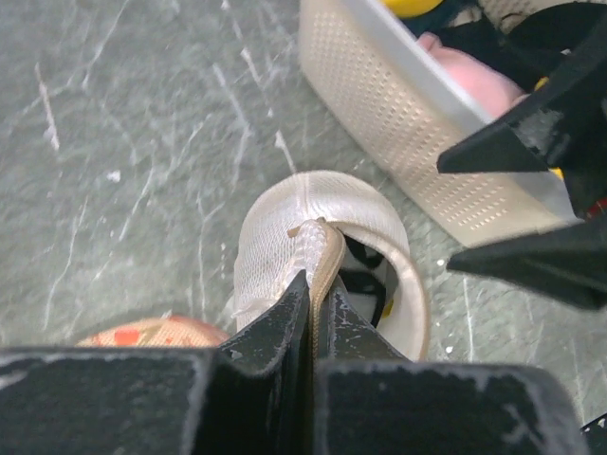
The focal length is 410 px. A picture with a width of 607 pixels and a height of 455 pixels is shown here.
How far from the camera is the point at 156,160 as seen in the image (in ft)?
1.494

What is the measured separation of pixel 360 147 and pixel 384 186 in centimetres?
5.5

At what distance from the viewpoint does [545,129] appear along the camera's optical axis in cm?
21.6

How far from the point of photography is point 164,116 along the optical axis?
47.0cm

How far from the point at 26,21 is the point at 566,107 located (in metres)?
0.555

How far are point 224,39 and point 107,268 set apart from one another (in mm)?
297

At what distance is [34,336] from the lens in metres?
0.400

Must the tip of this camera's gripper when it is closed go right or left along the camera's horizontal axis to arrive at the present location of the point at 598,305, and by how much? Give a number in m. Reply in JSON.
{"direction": "right", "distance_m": 0.141}

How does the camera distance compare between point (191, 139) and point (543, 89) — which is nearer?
point (543, 89)

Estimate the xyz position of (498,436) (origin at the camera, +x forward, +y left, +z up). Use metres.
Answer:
(0.029, -0.014, -0.015)

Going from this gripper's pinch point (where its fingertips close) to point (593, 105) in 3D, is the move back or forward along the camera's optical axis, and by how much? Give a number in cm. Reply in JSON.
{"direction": "forward", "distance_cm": 5.2}

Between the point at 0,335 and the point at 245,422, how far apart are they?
0.449 meters

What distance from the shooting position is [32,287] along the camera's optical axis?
16.17 inches

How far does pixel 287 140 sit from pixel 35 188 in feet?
0.862

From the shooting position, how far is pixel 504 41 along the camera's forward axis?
16.57 inches

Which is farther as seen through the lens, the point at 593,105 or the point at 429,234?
the point at 429,234

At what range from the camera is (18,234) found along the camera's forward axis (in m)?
0.423

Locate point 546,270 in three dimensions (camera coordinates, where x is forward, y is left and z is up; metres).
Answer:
(0.192, -0.121, -0.021)

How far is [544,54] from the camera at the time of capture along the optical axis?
372 mm

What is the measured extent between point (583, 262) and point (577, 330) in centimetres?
34.4

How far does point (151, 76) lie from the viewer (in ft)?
1.578

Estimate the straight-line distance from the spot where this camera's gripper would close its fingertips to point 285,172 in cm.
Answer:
32.6

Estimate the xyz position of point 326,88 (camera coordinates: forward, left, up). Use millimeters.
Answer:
(454, -27, 154)

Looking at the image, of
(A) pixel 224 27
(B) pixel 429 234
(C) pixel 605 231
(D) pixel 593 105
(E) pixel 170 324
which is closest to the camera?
(C) pixel 605 231

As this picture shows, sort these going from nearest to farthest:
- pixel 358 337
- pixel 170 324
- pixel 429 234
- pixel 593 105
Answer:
pixel 358 337, pixel 593 105, pixel 170 324, pixel 429 234

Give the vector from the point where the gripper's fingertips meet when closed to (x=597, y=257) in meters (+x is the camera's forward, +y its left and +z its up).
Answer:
(0.021, -0.124, 0.005)

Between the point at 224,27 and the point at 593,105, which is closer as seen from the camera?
the point at 593,105
